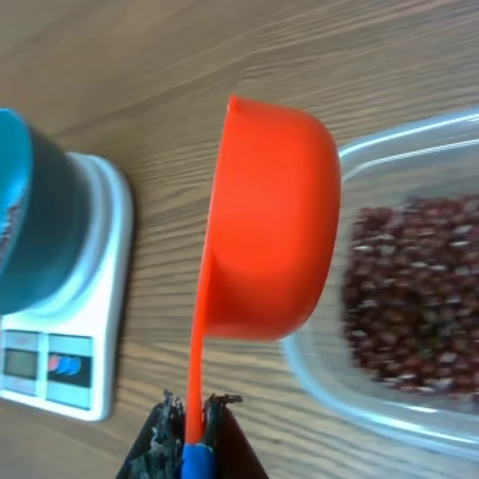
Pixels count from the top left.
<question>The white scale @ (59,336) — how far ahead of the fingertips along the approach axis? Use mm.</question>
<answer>I'd say 249mm.</answer>
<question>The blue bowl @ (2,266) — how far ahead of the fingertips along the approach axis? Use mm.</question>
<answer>I'd say 201mm.</answer>
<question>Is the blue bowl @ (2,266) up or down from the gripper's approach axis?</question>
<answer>You'd move down.</answer>
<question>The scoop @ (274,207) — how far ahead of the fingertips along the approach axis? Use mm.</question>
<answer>I'd say 26mm.</answer>
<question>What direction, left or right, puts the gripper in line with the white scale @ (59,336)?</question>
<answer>Left.</answer>
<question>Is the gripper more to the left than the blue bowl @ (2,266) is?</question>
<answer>no</answer>
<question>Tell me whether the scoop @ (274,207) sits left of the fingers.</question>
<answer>no</answer>
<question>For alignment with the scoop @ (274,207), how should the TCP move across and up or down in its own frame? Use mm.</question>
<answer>Move the gripper 15mm right and 39mm up.</answer>
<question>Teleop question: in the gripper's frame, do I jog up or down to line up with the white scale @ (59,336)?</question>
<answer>Shift down.</answer>
